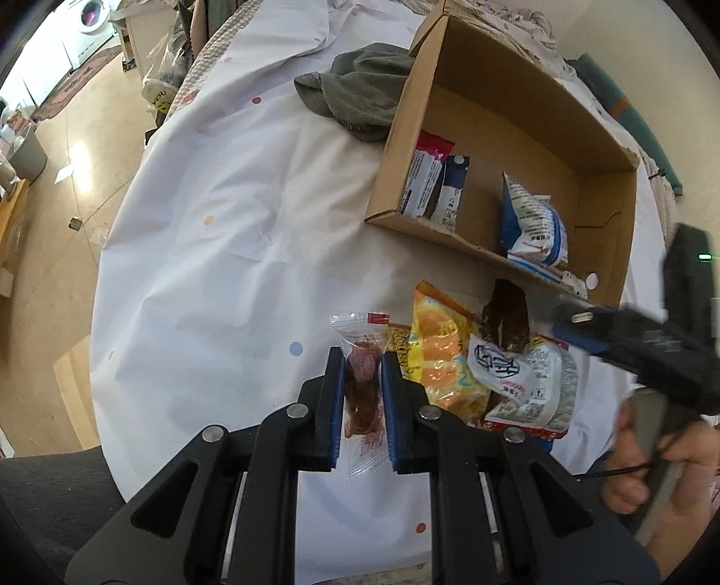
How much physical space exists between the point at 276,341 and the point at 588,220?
0.382 metres

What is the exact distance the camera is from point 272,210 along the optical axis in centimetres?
22.0

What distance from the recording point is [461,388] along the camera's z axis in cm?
15.8

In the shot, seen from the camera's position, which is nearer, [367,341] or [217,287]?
[367,341]

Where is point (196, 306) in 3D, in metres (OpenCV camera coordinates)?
(-0.119, 0.013, 0.175)

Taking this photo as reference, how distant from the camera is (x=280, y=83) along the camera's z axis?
0.256m

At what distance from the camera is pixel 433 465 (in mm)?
62

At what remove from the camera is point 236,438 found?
0.066 metres

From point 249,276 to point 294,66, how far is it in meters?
0.294

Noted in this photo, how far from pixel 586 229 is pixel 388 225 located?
27.5cm

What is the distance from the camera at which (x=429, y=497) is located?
178mm

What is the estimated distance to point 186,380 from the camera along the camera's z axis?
0.528 feet

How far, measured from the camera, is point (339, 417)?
0.077 metres

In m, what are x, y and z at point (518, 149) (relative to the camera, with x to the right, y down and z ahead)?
(0.182, -0.161, 0.254)

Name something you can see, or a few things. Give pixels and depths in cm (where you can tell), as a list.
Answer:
- crumpled grey-green cloth (360, 96): 24.4 cm
- washing machine (92, 20)
- white dotted sheet (216, 251): 18.9 cm

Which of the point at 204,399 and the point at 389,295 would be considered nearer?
the point at 204,399

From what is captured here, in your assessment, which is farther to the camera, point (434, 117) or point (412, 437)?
point (434, 117)

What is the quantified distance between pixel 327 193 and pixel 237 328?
13.6 centimetres
